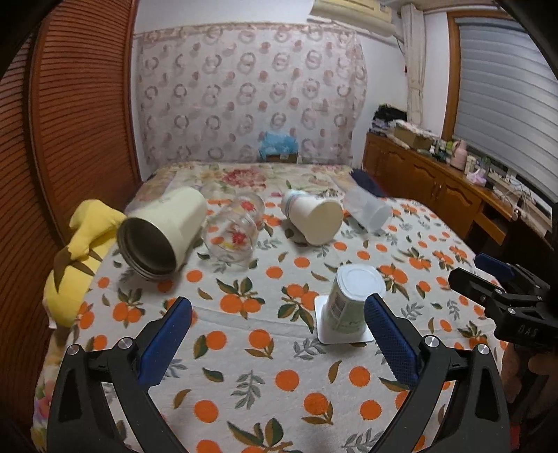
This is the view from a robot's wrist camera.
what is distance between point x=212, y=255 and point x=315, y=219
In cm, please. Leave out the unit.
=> 15
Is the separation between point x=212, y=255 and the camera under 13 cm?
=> no
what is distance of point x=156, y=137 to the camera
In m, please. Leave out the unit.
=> 1.77
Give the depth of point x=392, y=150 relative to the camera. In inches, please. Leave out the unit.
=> 67
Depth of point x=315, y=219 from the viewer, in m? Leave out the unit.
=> 0.29
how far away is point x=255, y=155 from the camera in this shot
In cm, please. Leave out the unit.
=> 210
